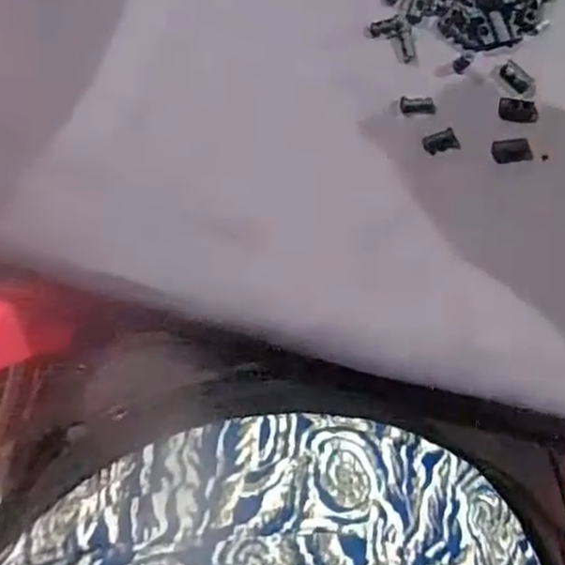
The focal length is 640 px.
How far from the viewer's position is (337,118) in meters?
0.318

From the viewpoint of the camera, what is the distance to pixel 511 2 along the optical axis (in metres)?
0.312

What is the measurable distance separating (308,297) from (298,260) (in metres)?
0.019

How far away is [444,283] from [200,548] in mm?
162

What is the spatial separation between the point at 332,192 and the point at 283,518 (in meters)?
0.154

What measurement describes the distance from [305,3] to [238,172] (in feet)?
0.313

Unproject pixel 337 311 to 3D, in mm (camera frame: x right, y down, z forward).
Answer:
(30, 13, 321)

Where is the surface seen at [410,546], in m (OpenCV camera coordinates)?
(0.062, 0.121, 0.301)

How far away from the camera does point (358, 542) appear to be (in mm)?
297

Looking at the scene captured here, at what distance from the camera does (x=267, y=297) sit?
322mm

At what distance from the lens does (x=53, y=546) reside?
0.325 meters

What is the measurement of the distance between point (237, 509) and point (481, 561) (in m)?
0.122

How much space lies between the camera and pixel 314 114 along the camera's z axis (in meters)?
0.317

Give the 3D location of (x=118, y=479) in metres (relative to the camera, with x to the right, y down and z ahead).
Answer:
(-0.076, 0.094, 0.337)

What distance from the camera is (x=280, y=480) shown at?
0.312 meters

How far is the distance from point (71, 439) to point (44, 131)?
16.1 centimetres

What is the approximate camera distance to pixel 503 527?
1.120ft

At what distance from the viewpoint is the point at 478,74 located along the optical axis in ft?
1.058
